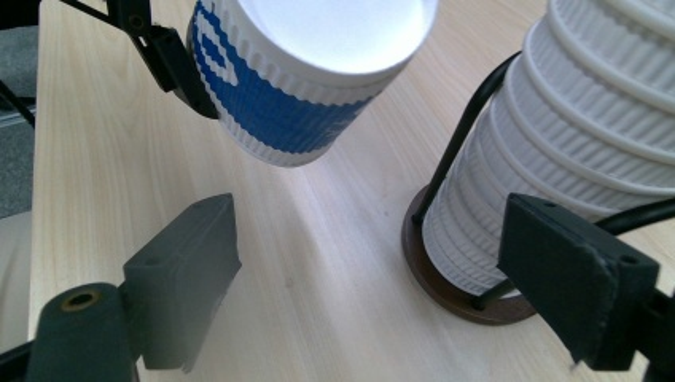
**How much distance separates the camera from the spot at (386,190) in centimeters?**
26.3cm

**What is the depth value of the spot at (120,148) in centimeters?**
27.3cm

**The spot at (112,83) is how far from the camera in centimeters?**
31.3cm

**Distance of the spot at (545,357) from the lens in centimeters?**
20.7cm

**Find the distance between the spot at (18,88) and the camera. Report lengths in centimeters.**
126.0cm

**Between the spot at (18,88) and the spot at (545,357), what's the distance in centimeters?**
173.3cm

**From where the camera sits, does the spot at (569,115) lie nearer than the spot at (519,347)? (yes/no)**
yes

